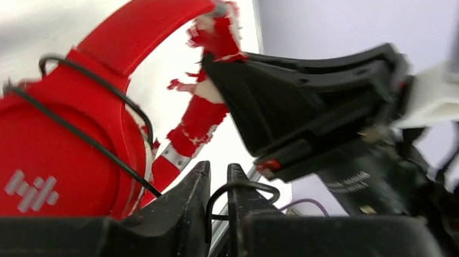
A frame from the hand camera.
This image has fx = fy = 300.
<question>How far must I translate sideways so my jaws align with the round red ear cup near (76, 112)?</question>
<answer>left: 5.8 centimeters</answer>
